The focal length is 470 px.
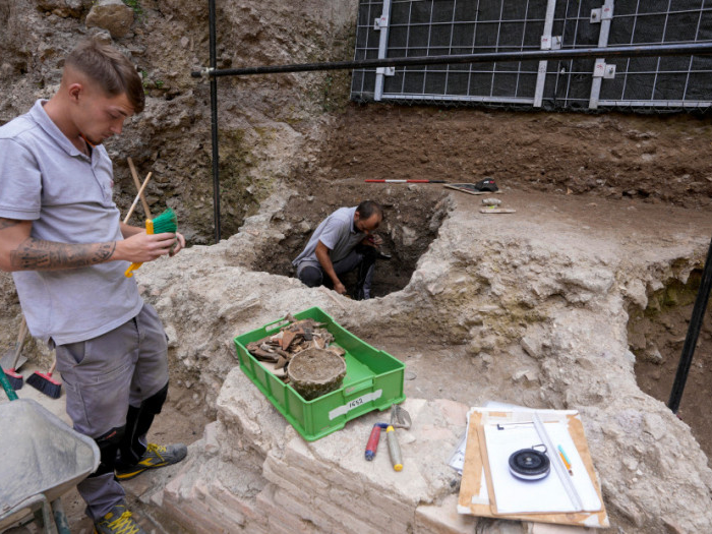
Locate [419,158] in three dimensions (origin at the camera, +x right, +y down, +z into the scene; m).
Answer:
(0.83, -1.41, 6.05)

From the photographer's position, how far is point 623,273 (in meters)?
3.44

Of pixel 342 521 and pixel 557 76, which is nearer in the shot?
pixel 342 521

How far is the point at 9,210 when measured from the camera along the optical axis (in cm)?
188

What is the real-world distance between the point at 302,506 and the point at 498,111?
16.0 ft

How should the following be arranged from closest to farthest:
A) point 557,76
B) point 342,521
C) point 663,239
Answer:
1. point 342,521
2. point 663,239
3. point 557,76

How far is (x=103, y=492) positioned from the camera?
2472 millimetres

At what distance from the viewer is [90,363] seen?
7.39 ft

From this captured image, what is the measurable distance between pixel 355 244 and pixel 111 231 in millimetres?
3101

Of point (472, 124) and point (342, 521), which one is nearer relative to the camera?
point (342, 521)

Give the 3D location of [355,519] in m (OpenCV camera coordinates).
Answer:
(0.00, 1.20, 2.23)

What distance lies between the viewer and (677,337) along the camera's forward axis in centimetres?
402

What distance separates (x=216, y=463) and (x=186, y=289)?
162 centimetres

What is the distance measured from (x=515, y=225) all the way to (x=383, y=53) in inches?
132

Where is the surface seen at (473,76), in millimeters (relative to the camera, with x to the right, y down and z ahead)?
(1434, -2314, 5642)

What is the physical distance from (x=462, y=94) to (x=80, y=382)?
5.12m

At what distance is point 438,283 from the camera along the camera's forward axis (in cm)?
365

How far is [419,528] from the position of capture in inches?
80.2

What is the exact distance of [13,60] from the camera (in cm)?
522

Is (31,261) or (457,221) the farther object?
(457,221)

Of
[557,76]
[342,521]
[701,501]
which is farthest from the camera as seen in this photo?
[557,76]

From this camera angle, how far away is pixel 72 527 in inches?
110

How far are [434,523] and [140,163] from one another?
542 cm
